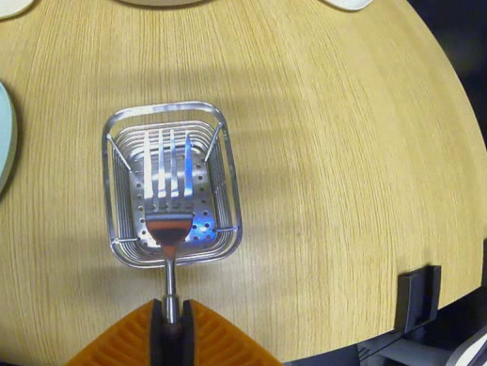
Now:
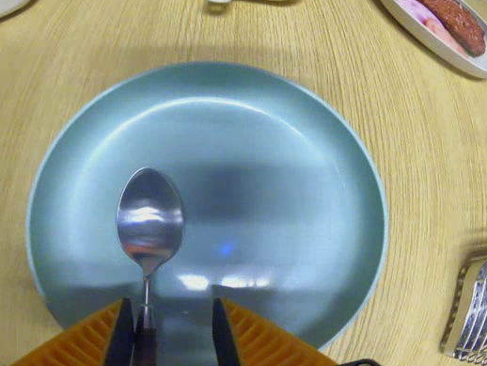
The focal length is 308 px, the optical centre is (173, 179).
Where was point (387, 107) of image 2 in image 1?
[64, 61]
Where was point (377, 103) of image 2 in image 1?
[56, 62]
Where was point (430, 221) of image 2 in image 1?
[87, 127]
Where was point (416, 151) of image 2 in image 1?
[80, 83]
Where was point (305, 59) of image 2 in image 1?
[17, 50]
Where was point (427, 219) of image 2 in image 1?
[84, 126]
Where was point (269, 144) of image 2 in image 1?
out of view
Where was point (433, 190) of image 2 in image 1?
[93, 105]
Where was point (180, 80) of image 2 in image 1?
out of view
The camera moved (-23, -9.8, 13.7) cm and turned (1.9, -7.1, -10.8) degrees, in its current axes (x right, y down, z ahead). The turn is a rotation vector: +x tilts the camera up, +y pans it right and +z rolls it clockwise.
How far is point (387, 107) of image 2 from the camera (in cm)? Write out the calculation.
Match in image 1: (64, 61)
Lens distortion: too large to triangulate
Depth ≈ 20.0 cm
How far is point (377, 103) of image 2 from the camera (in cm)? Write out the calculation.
Match in image 1: (56, 62)
Lens distortion: too large to triangulate
Depth ≈ 20.2 cm
